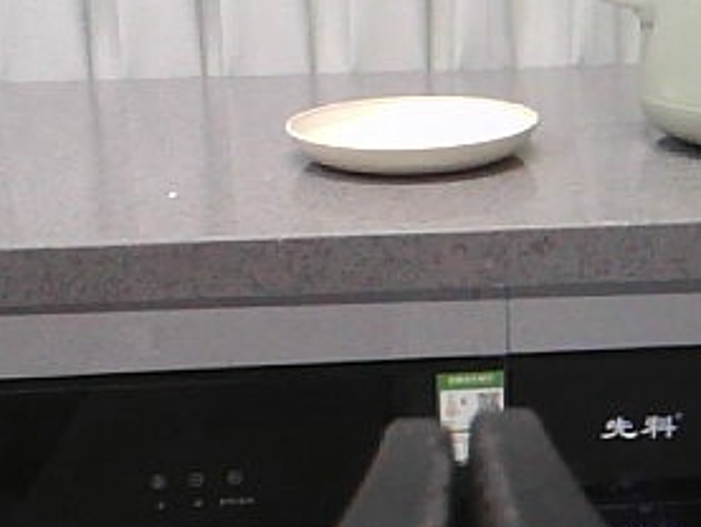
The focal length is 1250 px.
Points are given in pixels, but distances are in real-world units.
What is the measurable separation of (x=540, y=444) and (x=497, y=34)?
1.286 m

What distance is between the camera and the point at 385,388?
0.813m

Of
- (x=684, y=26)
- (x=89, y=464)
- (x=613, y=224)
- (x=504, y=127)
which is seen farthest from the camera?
(x=504, y=127)

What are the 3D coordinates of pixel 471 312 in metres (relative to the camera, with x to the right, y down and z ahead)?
(0.077, 0.031, 0.794)

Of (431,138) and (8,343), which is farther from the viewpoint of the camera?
(431,138)

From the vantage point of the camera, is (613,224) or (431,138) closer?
(613,224)

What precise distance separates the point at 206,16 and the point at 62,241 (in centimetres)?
65.1

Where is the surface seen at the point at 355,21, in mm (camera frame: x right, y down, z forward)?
(5, -264, 1360)

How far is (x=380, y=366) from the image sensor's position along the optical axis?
2.652ft

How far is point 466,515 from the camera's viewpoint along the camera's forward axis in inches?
4.22

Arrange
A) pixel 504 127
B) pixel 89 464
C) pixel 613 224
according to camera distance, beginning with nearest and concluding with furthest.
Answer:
pixel 613 224, pixel 89 464, pixel 504 127

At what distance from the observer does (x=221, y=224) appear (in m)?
0.814

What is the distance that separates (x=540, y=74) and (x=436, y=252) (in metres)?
0.582

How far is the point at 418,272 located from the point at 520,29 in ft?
2.177

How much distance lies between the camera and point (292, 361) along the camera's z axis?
0.807 metres

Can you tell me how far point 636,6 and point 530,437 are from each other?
2.832 feet

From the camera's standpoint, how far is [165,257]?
78.3 centimetres

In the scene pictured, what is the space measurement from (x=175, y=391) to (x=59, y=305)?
0.296ft

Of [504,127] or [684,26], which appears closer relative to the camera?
[684,26]

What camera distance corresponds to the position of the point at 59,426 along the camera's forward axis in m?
0.825

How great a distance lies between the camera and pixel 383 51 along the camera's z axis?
4.500ft

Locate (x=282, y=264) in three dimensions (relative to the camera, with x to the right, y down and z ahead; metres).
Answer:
(-0.042, 0.001, 0.782)

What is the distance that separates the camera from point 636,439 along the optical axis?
820mm
